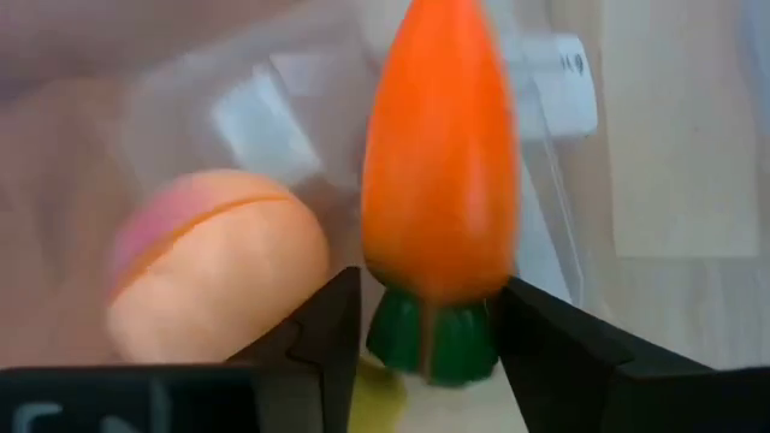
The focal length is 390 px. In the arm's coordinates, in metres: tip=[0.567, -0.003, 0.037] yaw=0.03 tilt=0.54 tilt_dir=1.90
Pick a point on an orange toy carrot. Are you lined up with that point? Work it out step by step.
Orange toy carrot: at (439, 206)
Going straight down, the gripper lands at: (419, 286)
Gap right in the image ≈ 0.006 m
Gap up in the image ≈ 0.016 m
Image right, in the arm's axes = (cos(yaw), sin(yaw)) = (cos(0.03), sin(0.03)) = (1.000, 0.030)
Image up, in the arm's axes = (-sin(yaw), cos(yaw)) = (-0.030, 1.000)
Move = gap right × image right + gap up × image up = 0.006 × (1.000, 0.030) + 0.016 × (-0.030, 1.000) = (0.006, 0.016) m
Target = tip + move = (0.567, -0.003) + (0.006, 0.016) = (0.573, 0.013) m
Distance to move = √(0.006² + 0.016²) = 0.017 m
Lined up (within 0.02 m)? 0.017 < 0.02, so yes
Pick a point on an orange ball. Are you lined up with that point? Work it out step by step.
Orange ball: at (220, 251)
Going straight down, the gripper lands at: (419, 286)
Gap right in the image ≈ -0.042 m
Gap up in the image ≈ 0.007 m
Image right, in the arm's axes = (cos(yaw), sin(yaw)) = (cos(0.03), sin(0.03)) = (1.000, 0.030)
Image up, in the arm's axes = (-sin(yaw), cos(yaw)) = (-0.030, 1.000)
Move = gap right × image right + gap up × image up = -0.042 × (1.000, 0.030) + 0.007 × (-0.030, 1.000) = (-0.042, 0.006) m
Target = tip + move = (0.567, -0.003) + (-0.042, 0.006) = (0.525, 0.003) m
Distance to move = √((-0.042)² + 0.006²) = 0.042 m
Lined up (within 0.02 m)? 0.042 ≥ 0.02, so no
